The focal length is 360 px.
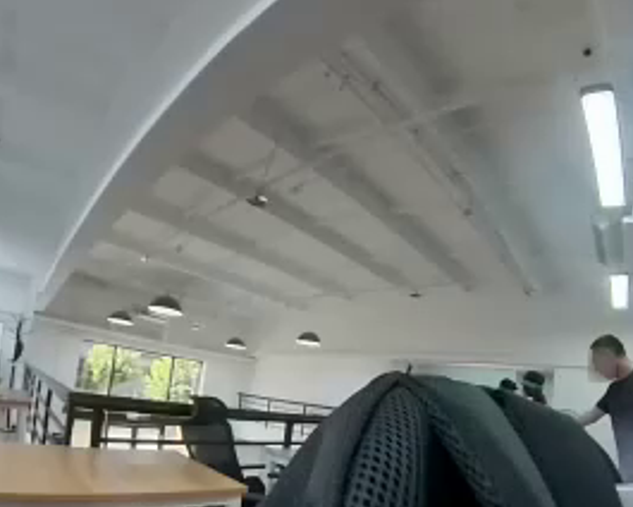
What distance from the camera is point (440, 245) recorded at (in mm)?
5487

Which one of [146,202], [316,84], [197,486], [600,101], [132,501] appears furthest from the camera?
[146,202]

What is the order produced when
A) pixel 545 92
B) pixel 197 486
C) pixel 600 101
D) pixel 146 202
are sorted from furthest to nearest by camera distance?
1. pixel 146 202
2. pixel 545 92
3. pixel 600 101
4. pixel 197 486

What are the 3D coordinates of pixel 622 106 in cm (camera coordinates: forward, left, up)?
(218.9, -213.8, 126.1)

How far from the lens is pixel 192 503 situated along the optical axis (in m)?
1.10

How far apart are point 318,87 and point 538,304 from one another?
4.85 metres

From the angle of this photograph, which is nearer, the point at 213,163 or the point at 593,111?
the point at 593,111

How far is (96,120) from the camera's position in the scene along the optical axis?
3.87 m

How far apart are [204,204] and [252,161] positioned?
1.43m

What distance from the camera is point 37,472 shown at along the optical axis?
3.250 feet

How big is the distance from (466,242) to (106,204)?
15.177 ft

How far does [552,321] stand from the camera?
5166mm

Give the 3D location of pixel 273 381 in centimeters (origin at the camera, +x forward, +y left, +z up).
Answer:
(728.1, 95.9, -263.4)

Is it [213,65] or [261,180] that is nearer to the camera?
[213,65]

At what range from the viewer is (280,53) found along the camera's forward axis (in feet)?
3.81

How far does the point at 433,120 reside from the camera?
291.6 cm

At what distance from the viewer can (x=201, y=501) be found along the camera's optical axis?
1125 mm

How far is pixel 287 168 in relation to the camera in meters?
4.48

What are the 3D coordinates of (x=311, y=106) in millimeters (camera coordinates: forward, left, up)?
(3431, 60, 1351)

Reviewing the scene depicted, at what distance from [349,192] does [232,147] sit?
1429 millimetres

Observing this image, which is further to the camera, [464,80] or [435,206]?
[435,206]

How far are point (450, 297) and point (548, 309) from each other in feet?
5.96

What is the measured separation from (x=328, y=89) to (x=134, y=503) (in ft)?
10.59
